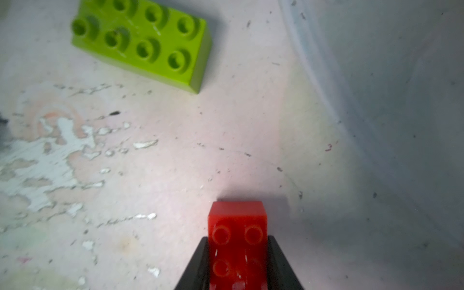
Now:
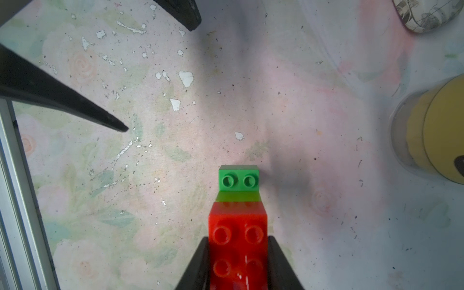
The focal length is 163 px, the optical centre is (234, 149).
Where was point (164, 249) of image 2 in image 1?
out of view
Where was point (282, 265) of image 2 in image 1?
on the gripper
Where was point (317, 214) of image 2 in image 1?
out of view
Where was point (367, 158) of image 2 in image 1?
out of view
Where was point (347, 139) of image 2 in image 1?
out of view
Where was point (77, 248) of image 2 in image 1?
out of view
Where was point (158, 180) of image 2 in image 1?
out of view
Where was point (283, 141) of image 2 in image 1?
out of view
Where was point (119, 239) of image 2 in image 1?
out of view
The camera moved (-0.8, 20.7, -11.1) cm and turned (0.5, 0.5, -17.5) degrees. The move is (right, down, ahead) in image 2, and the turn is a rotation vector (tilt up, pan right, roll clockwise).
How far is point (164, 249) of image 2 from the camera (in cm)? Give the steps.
In image 1: out of view, so can't triangulate
Depth ≈ 23.7 cm
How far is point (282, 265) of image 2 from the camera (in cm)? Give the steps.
In image 1: it moves with the camera, so can't triangulate
Depth ≈ 7.1 cm
